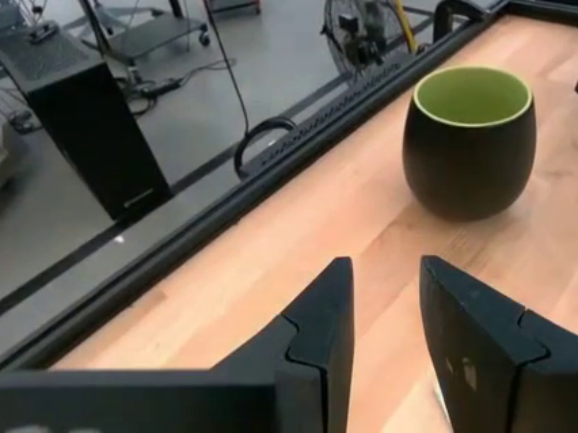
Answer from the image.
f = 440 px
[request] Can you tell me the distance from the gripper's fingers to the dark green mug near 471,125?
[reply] My estimate: 212 millimeters.
